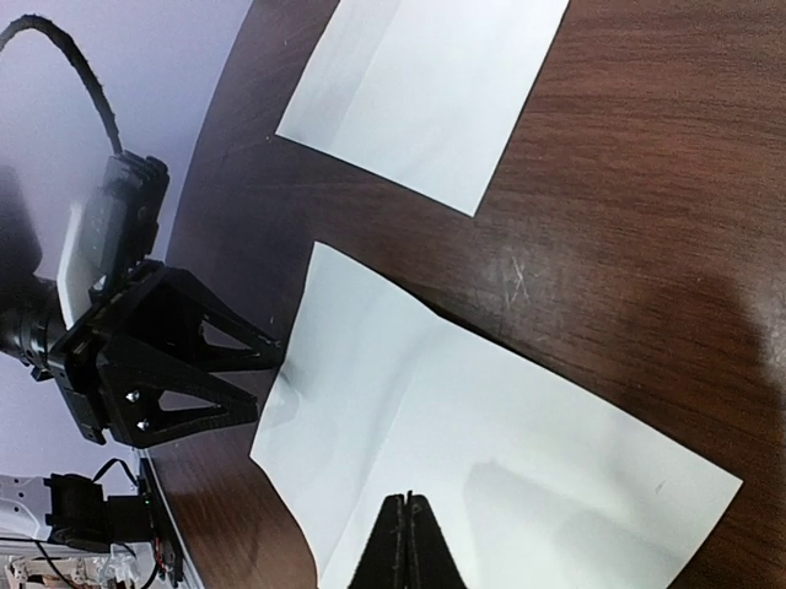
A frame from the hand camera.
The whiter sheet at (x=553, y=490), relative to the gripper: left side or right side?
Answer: Right.
